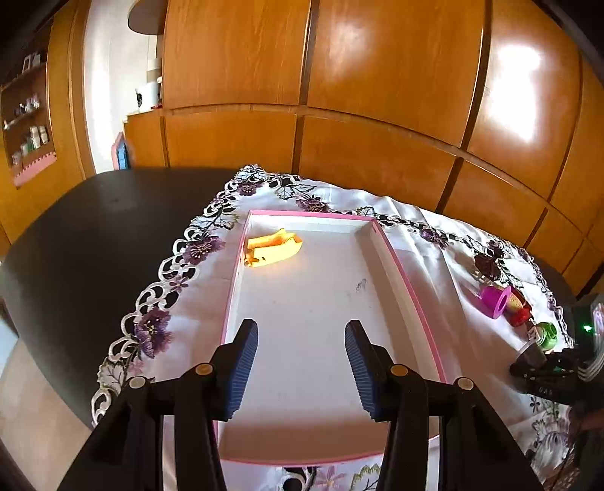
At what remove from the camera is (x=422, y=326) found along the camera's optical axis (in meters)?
0.204

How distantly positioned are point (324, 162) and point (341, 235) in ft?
0.830

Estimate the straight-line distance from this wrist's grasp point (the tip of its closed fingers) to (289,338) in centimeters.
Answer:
9.1

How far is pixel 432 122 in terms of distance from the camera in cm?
37.7

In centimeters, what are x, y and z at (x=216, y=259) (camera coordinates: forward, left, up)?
(28.4, 10.8, 0.6)

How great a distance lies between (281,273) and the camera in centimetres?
27.4

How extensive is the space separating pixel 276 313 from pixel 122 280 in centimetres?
21.4

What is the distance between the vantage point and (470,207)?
0.482 metres

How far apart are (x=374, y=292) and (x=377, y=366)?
0.643 feet

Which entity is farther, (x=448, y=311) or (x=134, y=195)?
(x=134, y=195)

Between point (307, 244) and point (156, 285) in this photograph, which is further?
point (307, 244)

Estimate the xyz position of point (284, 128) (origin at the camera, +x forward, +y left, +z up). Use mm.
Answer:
(459, 35, 305)

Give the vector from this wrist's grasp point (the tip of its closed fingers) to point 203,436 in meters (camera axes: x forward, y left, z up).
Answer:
(-0.085, 0.026, -0.011)

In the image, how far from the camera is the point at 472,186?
1.453 feet

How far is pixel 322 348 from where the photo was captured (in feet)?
0.687

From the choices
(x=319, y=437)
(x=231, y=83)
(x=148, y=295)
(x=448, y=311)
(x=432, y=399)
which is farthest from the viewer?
(x=231, y=83)

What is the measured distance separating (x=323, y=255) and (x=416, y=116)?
1.257ft

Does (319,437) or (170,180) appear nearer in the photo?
(319,437)

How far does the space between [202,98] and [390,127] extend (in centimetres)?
44.7

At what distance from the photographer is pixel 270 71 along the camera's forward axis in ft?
1.209

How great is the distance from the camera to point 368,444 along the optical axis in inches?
5.60

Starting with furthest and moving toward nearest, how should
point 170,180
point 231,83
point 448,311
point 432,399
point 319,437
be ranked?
1. point 170,180
2. point 231,83
3. point 448,311
4. point 319,437
5. point 432,399

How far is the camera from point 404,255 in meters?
0.332

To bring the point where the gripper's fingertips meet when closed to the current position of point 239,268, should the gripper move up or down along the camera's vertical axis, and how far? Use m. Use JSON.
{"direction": "up", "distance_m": 0.029}

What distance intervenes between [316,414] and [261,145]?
536 mm

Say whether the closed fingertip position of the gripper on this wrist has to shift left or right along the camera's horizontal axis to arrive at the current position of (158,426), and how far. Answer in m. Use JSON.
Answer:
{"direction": "left", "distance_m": 0.049}

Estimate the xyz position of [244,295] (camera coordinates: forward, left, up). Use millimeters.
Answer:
(245, 60, -35)
